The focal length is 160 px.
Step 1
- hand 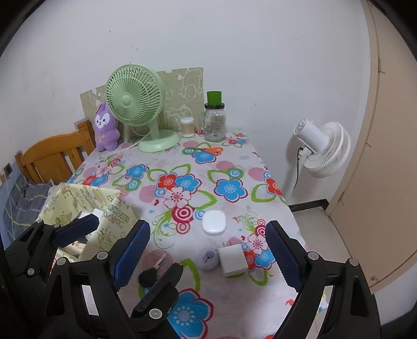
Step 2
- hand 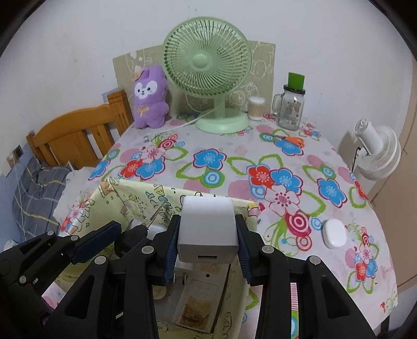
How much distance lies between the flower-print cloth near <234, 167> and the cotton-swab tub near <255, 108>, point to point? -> 27.6 centimeters.
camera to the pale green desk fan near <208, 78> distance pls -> 31.0 centimeters.
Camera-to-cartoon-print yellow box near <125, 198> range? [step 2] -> 20.3 centimeters.
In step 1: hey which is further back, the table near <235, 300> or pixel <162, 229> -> Pixel <162, 229>.
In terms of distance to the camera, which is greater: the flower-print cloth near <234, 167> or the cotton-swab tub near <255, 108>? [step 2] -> The cotton-swab tub.
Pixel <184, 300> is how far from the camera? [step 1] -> 19.2 centimeters.
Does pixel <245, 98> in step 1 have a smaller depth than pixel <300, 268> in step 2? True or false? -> False.
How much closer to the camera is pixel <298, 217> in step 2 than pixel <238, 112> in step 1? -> 42.7 centimeters.
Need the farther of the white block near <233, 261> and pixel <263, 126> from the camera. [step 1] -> Pixel <263, 126>.
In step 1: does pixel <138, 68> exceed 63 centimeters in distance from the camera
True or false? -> False.
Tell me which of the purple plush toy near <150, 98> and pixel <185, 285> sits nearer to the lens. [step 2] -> Pixel <185, 285>.
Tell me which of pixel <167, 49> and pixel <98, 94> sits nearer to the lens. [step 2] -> Pixel <167, 49>.
